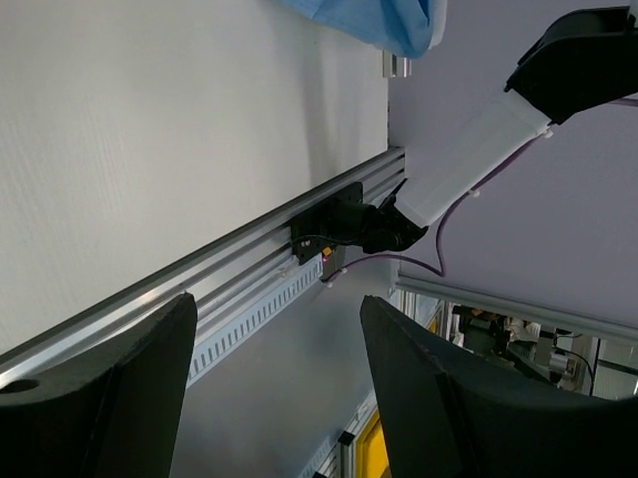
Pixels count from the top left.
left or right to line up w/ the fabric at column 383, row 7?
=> To line up with the fabric at column 383, row 7, the gripper must shift right.
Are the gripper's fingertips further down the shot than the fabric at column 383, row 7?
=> Yes.
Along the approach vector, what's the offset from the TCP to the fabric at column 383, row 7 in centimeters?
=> Along the gripper's pointing direction, the fabric at column 383, row 7 lies ahead of the fingertips by 37.6 centimetres.
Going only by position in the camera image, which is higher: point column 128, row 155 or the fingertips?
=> Point column 128, row 155 is higher in the camera image.
